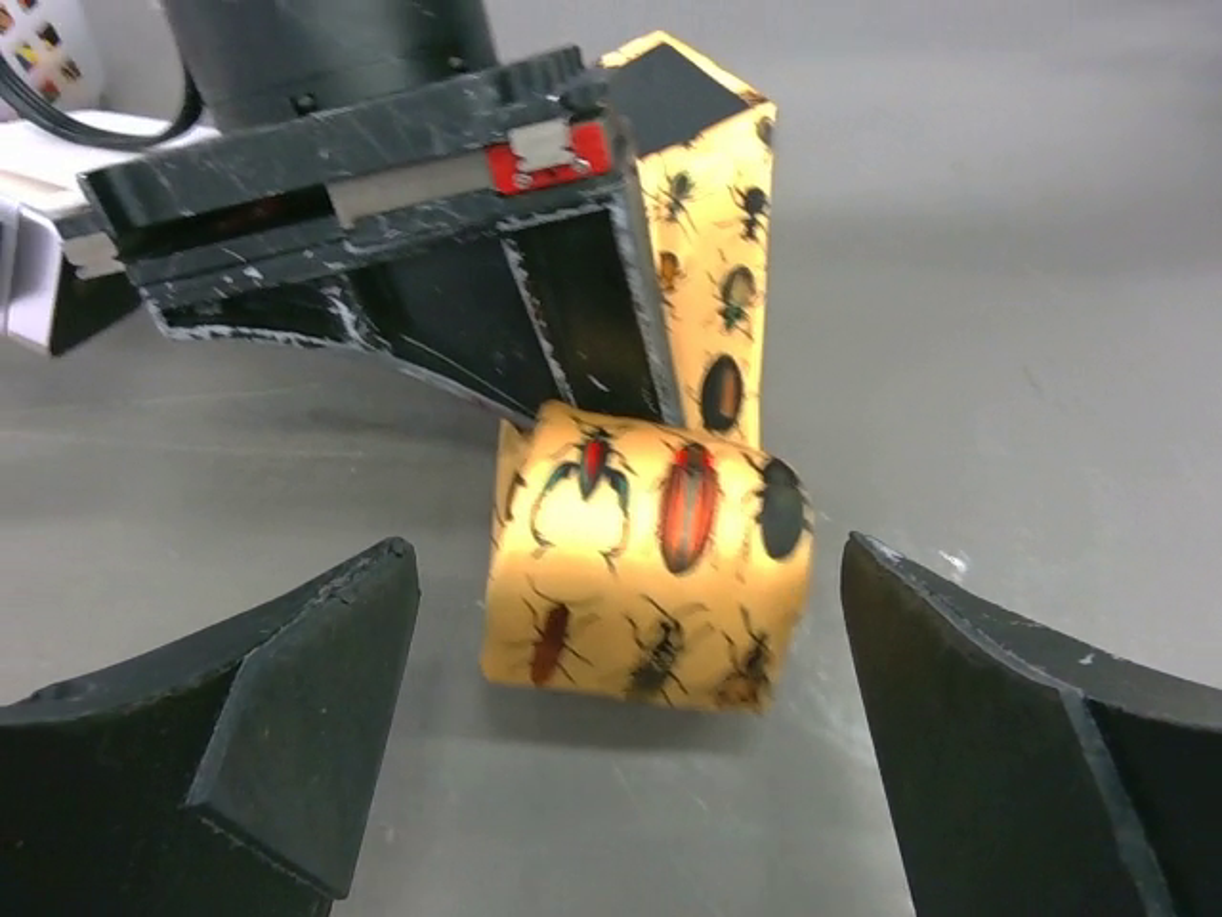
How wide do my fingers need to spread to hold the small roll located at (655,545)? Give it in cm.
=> About 6.0 cm
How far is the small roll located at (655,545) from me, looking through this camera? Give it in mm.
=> About 137 mm
